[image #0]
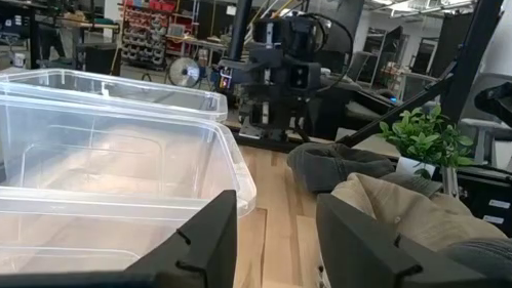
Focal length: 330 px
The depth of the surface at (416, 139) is 61.2 centimeters.
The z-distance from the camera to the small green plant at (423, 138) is 61.1 centimeters.
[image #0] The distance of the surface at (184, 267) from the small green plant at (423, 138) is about 63.8 centimeters.
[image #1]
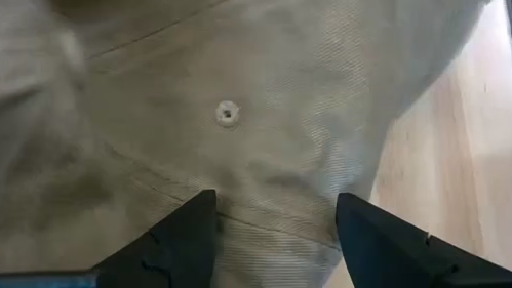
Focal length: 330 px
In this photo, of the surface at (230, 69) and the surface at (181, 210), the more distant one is the surface at (230, 69).
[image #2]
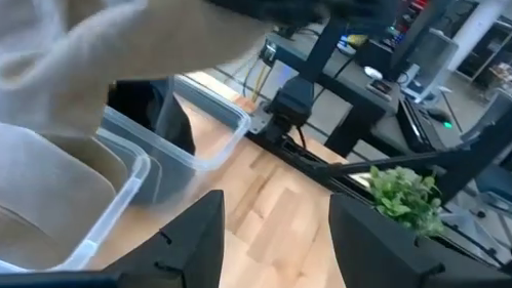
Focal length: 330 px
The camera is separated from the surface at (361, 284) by 8.4 centimeters.
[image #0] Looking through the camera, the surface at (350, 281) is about 8.0 centimeters away.
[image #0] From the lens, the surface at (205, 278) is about 5.8 centimeters away.
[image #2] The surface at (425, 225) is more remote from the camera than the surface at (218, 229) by 57.7 centimeters.
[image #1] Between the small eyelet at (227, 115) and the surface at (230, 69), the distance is 1.8 centimeters.
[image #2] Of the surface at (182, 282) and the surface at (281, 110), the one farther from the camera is the surface at (281, 110).
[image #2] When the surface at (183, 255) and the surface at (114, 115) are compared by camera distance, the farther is the surface at (114, 115).
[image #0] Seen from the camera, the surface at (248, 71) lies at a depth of 59.0 centimeters.
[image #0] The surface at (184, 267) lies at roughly 5.9 centimeters from the camera.
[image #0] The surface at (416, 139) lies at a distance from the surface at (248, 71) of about 33.2 centimeters.
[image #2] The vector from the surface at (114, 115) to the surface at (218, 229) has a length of 39.4 centimeters.
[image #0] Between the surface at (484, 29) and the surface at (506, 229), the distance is 46.4 centimeters.
